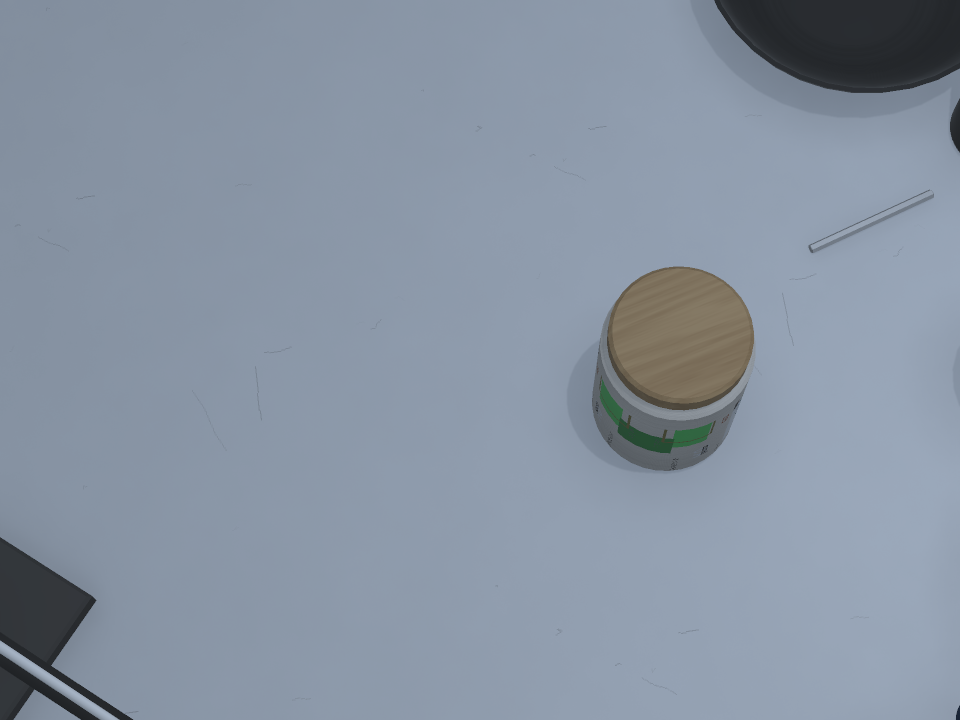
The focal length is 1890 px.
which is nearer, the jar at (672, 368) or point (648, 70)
The jar at (672, 368).
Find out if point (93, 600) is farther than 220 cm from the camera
Nope.
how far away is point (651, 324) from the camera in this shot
Approximately 94.2 cm.
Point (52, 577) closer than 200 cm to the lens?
Yep.
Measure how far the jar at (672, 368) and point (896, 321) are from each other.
Approximately 19.5 cm.
